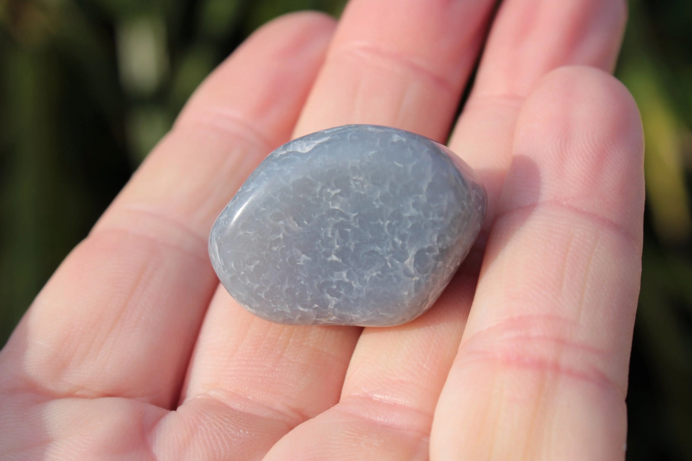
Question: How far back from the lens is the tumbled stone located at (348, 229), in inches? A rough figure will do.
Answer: Roughly 4in

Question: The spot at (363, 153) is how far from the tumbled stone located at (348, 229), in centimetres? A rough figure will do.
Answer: Roughly 1cm

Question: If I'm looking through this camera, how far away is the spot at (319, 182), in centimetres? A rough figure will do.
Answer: Roughly 10cm

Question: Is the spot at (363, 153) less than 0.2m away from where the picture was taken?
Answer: Yes

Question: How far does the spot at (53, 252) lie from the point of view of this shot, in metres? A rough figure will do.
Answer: Roughly 0.14m

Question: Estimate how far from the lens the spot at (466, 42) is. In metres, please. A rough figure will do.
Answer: Roughly 0.13m

